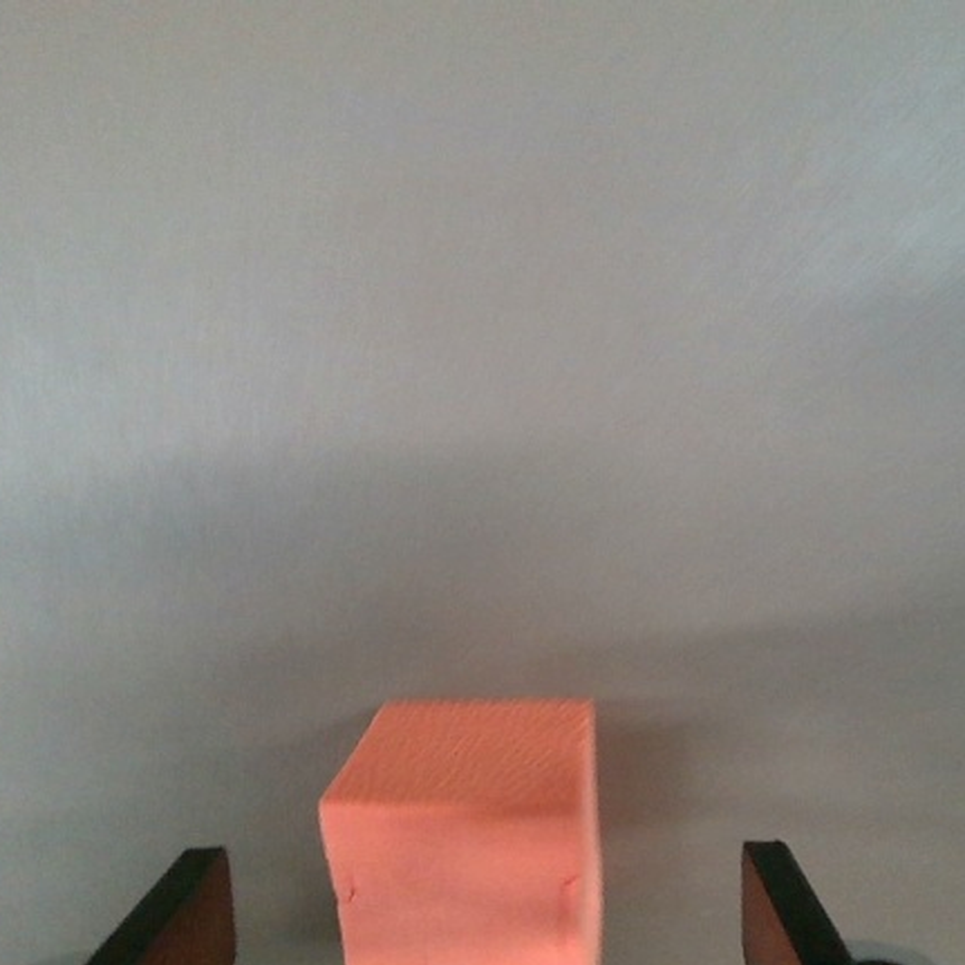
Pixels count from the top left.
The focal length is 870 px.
(1) how much left or right till im lined up with the orange block at pixel (x=462, y=807)
Use cm.
Solution: 0.6 centimetres to the left
(2) Please tell me the depth of the orange block at pixel (x=462, y=807) as seen from the camera.
A) 11.7 centimetres B) 7.5 centimetres C) 27.8 centimetres D) 18.0 centimetres
Solution: D
